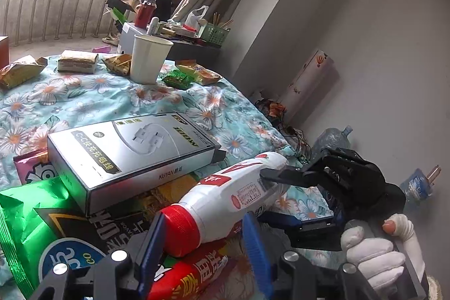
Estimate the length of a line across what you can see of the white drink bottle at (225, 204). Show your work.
True span ≈ 4.7 cm
Opposite edges: (205, 177), (238, 222)
Apparent span = √((238 − 205)² + (222 − 177)²) = 56 px
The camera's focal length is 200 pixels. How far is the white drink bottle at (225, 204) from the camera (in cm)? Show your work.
Depth = focal length × true span / apparent span = 200 × 4.7 / 56 = 16.8 cm
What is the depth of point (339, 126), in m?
1.394
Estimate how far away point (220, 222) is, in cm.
15.0
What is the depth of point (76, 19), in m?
1.300
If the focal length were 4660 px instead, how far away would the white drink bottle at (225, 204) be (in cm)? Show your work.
Depth = focal length × true span / apparent span = 4660 × 4.7 / 56 = 391.1 cm
